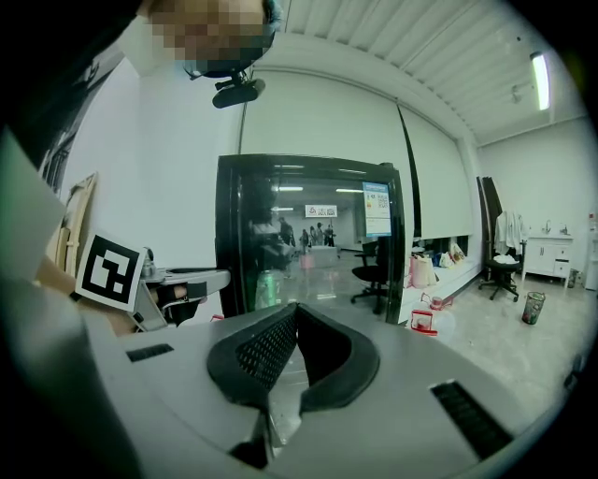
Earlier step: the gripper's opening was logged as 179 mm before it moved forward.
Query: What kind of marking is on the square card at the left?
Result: A black and white block-pattern marker
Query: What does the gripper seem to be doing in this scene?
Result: It seems to be approaching a dark, glass-fronted cabinet or fridge, perhaps to open its door.
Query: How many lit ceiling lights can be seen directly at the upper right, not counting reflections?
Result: One
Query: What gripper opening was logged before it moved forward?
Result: 179 mm
Query: What's the z-distance of the spot at (420, 198) from the camera?
Result: 132.2 centimetres.
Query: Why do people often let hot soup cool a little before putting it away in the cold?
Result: Very hot food can warm up the other items stored nearby.
